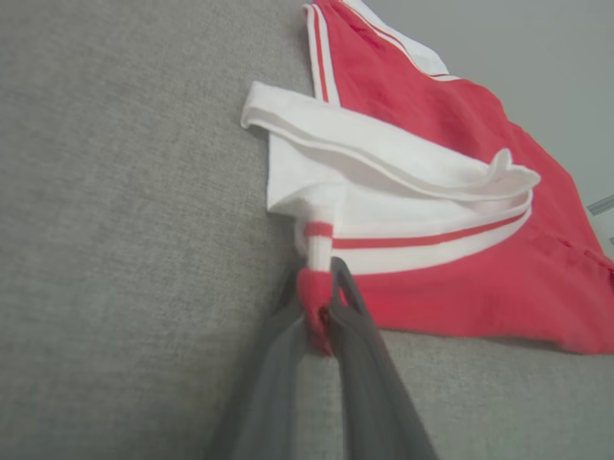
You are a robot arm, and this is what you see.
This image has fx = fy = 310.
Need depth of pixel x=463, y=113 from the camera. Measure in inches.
9
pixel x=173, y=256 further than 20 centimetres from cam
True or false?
False.
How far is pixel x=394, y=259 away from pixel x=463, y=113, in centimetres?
17
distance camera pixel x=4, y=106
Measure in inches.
3
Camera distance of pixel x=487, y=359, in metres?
0.14
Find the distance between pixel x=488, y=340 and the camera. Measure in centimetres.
15
